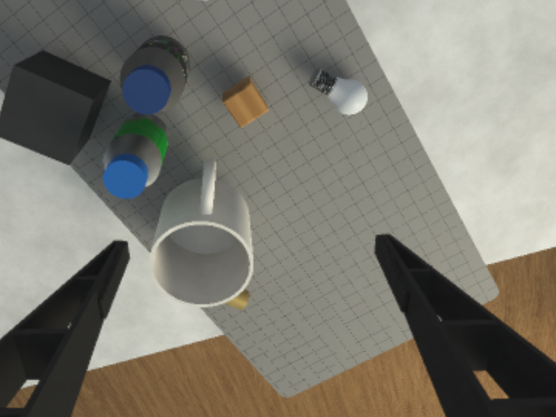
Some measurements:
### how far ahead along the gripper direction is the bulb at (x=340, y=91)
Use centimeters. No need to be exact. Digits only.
22

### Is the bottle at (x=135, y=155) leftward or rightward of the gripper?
left

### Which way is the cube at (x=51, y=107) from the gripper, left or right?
left

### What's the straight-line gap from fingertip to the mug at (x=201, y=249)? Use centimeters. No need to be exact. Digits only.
29

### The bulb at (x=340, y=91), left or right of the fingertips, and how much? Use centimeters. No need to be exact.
right by 8

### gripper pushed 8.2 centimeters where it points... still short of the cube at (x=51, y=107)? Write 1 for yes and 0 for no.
1

